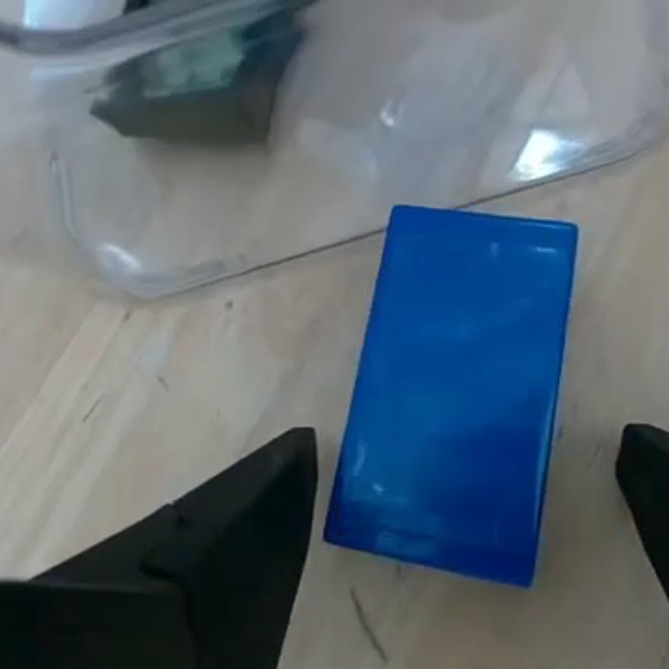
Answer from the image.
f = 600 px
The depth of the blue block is 4.0 in.
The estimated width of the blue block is 1.3 in.
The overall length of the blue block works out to 2.5 in.
